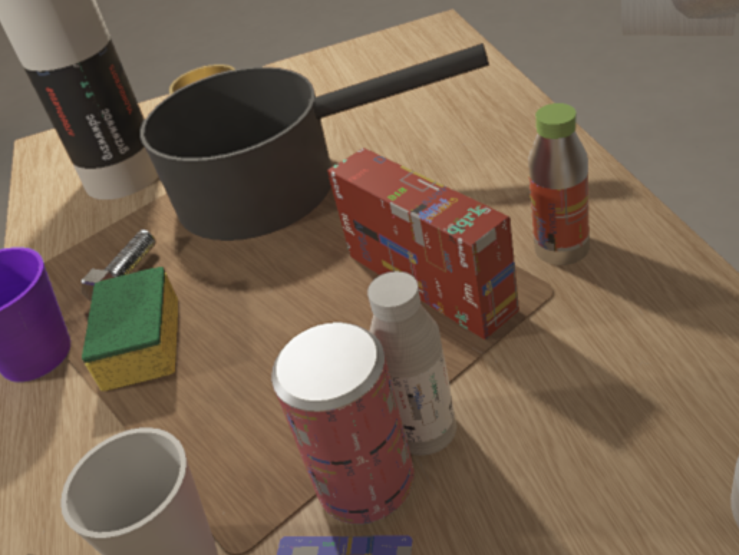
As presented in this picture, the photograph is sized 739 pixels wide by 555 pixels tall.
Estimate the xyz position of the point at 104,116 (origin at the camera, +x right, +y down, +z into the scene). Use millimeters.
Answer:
(-266, -162, 817)

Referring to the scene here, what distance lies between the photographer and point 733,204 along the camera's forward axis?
206.0 cm

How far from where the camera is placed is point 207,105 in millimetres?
849

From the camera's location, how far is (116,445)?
496mm

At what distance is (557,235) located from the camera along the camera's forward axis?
64.8cm

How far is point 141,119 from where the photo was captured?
0.860 m

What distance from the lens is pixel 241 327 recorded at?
68.3 centimetres

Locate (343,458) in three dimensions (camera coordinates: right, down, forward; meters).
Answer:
(-0.015, 0.104, 0.473)

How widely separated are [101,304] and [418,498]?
1.033ft

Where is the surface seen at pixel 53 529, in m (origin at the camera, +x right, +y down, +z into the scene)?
(-0.215, 0.172, 0.570)

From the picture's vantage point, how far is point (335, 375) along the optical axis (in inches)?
17.99

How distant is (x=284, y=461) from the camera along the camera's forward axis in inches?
22.55

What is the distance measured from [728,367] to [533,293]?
0.515 feet

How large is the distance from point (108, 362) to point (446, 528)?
0.294 metres

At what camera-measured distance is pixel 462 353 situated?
61.5 cm
